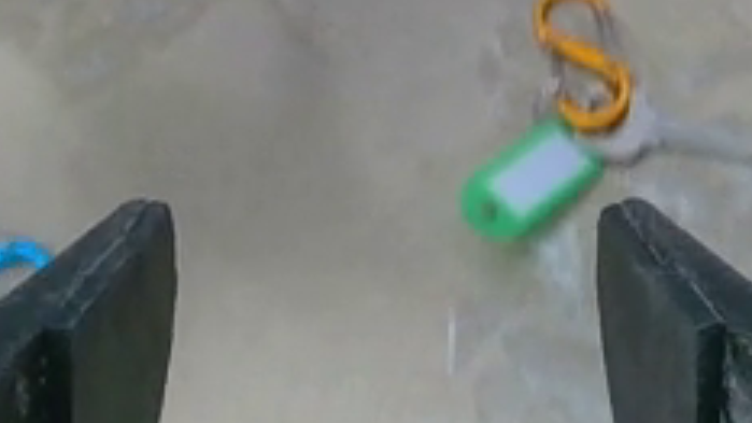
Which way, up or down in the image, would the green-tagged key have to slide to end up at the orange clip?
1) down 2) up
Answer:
2
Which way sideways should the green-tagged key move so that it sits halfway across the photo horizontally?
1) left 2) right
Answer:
1
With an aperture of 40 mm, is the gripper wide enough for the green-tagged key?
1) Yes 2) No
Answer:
1
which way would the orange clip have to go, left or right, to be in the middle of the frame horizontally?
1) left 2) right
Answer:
1
